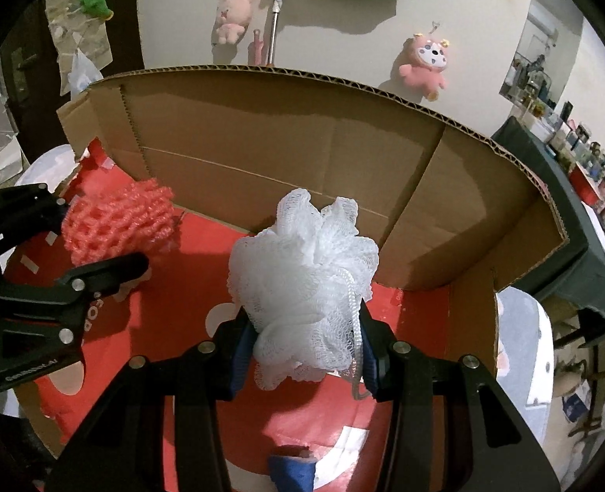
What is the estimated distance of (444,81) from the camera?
0.614 meters

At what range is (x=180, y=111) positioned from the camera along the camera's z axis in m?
0.122

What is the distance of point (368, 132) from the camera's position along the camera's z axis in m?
0.100

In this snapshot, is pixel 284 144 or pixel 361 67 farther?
pixel 361 67

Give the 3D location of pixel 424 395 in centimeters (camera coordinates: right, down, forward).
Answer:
(3.5, 4.3, 5.3)

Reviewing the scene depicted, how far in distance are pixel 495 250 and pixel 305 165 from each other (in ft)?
0.421

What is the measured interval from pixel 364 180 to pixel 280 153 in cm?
4.9

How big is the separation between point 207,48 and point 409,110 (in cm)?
120.3

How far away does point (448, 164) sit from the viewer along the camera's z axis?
94mm

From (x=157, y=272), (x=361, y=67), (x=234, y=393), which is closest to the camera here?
(x=234, y=393)

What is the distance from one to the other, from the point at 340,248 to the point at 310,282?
0.88 inches

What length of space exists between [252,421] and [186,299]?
0.102 metres

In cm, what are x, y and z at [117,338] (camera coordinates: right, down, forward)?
(-14.6, 7.4, 13.9)

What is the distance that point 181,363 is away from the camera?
66 mm

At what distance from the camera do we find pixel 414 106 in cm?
8.0

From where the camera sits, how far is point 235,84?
99 mm

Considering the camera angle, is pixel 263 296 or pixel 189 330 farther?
pixel 189 330

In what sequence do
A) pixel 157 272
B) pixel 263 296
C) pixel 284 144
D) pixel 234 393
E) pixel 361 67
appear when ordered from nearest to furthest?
1. pixel 234 393
2. pixel 263 296
3. pixel 284 144
4. pixel 157 272
5. pixel 361 67

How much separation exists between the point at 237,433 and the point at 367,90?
8.07 inches

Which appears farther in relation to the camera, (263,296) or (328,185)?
(328,185)

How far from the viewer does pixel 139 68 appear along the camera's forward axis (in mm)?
840

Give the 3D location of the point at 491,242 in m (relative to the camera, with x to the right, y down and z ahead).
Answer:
(0.116, -0.002, 0.115)

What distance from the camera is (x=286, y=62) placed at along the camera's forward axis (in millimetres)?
767
